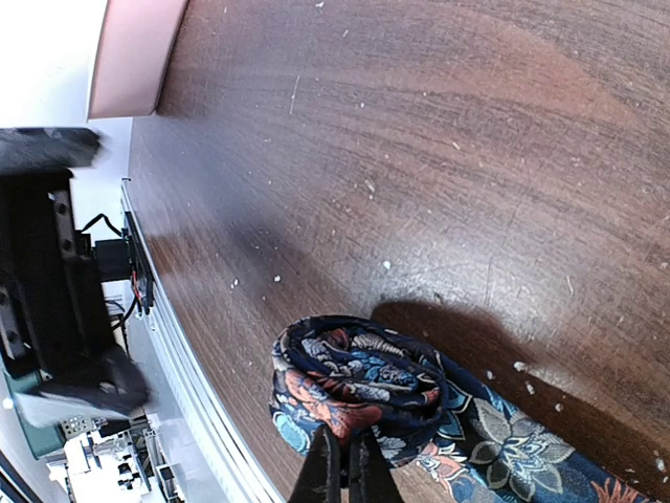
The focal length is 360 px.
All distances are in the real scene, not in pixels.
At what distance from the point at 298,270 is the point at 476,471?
4.32 inches

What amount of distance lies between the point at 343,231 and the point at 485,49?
3.19 inches

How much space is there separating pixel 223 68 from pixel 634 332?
252mm

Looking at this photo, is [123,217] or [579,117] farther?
[123,217]

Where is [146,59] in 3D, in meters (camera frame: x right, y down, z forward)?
(-0.202, -0.197, 0.295)

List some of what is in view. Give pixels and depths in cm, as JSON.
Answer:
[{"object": "small roll", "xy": [356, 383], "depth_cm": 8.8}]

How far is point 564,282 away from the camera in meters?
0.076

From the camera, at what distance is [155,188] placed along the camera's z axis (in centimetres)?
36.4

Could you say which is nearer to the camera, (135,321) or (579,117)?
(579,117)

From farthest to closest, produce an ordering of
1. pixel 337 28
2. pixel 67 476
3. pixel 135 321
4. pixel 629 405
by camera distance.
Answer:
pixel 67 476 > pixel 135 321 > pixel 337 28 > pixel 629 405

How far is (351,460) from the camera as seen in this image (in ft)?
0.238

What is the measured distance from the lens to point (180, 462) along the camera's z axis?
1.561 feet

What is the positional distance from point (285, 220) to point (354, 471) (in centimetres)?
11.8

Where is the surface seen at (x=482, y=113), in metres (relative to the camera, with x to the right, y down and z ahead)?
(0.039, -0.037, 0.088)

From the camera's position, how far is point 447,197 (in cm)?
10.0

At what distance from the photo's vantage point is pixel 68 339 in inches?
5.74

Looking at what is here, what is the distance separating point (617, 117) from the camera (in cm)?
6.1

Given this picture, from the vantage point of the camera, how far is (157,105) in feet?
1.158
